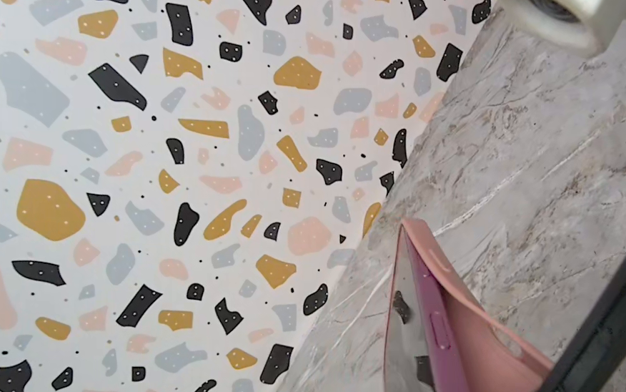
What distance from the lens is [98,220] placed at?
24.91 inches

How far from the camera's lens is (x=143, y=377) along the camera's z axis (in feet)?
2.160

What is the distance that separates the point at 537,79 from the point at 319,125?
301 mm

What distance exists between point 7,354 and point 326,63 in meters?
0.492

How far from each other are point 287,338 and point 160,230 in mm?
218

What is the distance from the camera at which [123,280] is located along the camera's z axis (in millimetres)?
644

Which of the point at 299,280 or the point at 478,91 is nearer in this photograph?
the point at 478,91

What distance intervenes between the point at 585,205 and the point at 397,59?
415mm

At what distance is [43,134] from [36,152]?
0.065 feet

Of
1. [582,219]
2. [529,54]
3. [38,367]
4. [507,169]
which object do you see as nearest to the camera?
[582,219]

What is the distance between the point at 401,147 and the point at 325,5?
21.1 cm

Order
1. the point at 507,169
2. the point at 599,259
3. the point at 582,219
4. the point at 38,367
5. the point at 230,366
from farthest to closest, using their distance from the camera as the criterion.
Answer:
1. the point at 230,366
2. the point at 38,367
3. the point at 507,169
4. the point at 582,219
5. the point at 599,259

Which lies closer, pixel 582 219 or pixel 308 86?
pixel 582 219

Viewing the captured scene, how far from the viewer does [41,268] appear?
0.620 metres

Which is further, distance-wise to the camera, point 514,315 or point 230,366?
point 230,366

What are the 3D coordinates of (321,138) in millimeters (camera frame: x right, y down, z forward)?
(19, -73, 700)

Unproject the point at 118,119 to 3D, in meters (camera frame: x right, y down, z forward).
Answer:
(-0.211, -0.078, 0.630)

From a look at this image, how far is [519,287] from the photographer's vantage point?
0.389 metres

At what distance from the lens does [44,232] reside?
61.8 cm

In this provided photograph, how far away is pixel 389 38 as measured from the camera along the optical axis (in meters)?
0.716

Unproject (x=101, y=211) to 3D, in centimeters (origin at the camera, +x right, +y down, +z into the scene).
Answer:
(-23.2, 2.0, 63.2)

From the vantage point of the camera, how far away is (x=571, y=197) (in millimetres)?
391

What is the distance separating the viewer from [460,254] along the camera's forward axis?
0.485 meters
